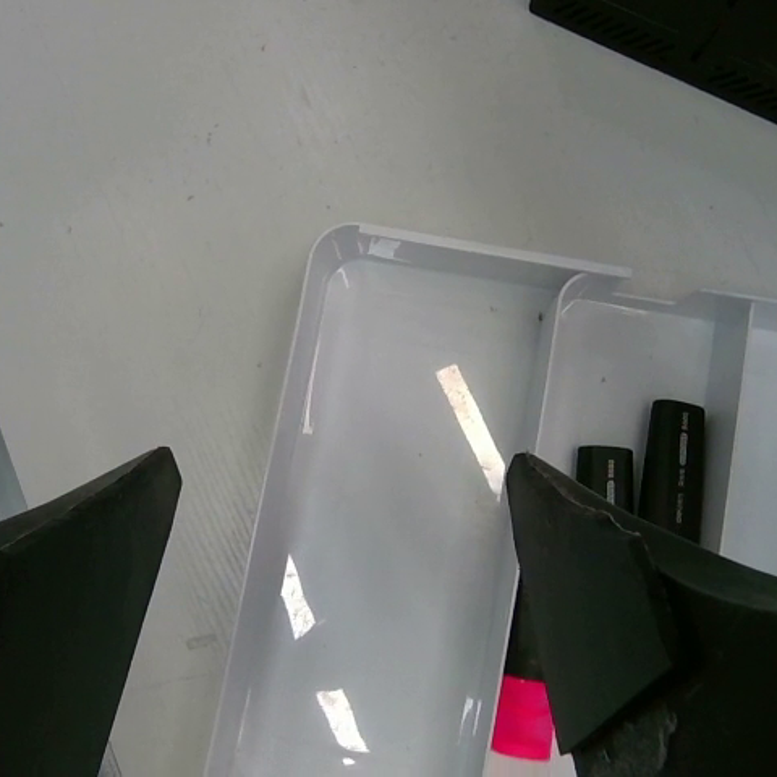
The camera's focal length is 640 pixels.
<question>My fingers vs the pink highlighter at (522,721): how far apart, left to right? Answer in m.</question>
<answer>0.070 right</answer>
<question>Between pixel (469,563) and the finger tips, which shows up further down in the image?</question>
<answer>pixel (469,563)</answer>
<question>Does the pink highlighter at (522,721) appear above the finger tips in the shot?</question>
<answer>no</answer>
